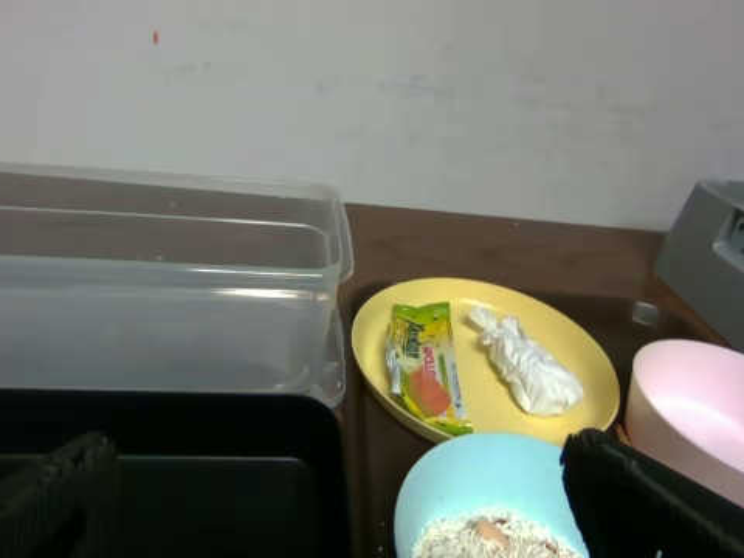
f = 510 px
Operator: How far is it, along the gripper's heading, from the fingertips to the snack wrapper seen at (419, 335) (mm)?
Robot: Looks like 251 mm.
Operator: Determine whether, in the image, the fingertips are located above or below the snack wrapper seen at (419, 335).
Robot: In the image, the fingertips are below the snack wrapper seen at (419, 335).
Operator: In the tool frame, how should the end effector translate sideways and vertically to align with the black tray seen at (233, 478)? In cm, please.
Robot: You'd move 5.7 cm left and 14.5 cm down.
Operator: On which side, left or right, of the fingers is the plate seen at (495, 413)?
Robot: The answer is right.
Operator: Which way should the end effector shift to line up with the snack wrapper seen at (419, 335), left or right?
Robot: Looks like right.
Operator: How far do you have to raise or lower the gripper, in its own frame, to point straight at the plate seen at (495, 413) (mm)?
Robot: The gripper should go 150 mm down.
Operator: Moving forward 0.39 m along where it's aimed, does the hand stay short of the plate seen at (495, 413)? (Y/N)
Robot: N.
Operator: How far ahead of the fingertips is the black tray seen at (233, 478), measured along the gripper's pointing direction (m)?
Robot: 0.127 m from the fingertips.
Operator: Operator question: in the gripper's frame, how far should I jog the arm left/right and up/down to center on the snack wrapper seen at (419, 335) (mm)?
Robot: Go 61 mm right and 132 mm down.
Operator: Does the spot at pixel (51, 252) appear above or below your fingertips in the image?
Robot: In the image, the spot at pixel (51, 252) is above the fingertips.
